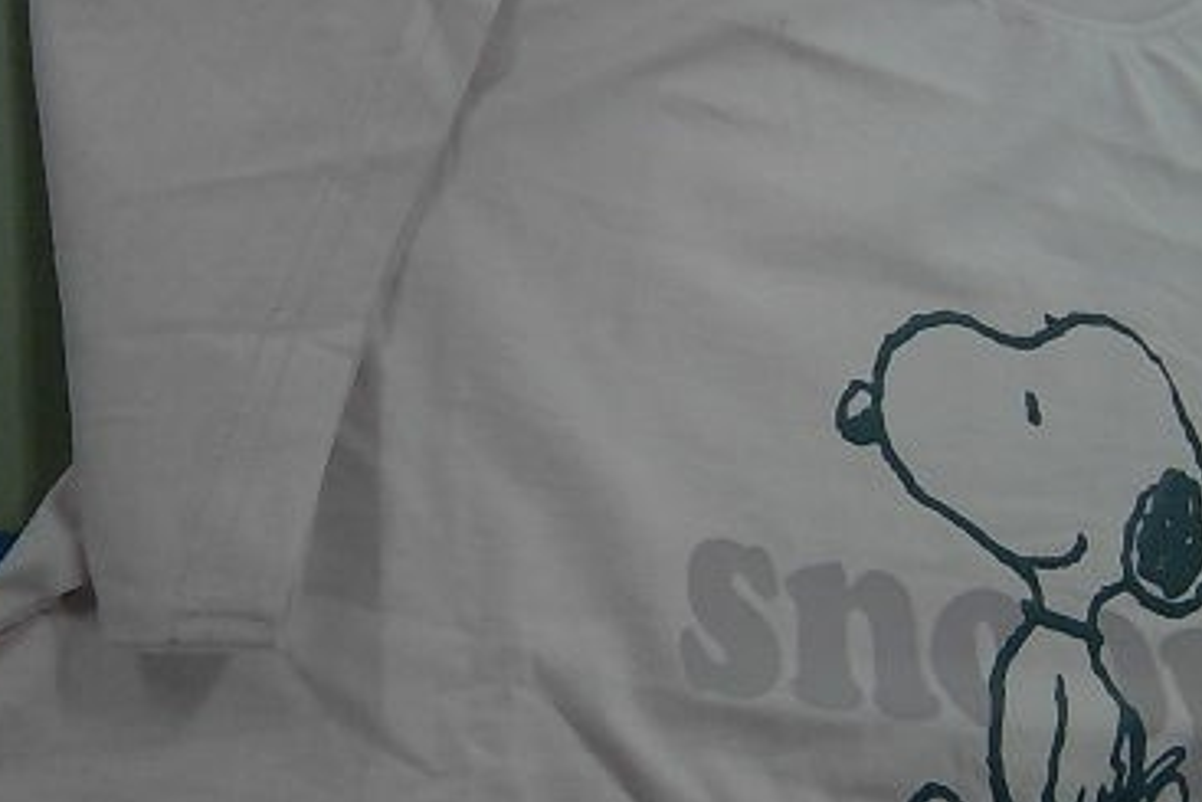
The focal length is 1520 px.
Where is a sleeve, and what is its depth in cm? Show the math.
Position in the image: (260, 31)
Edge pixels: (41, 123), (459, 96)
Size in the image = sqrt((459 - 41)^2 + (123 - 96)^2) = 419 px
Actual size ≈ 9.2 cm
Distance = focal length * actual size / size in the image = 1520 * 9.2 / 419 = 33.4 cm
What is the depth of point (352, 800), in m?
0.293
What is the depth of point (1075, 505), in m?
0.389
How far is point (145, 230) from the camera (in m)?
0.305
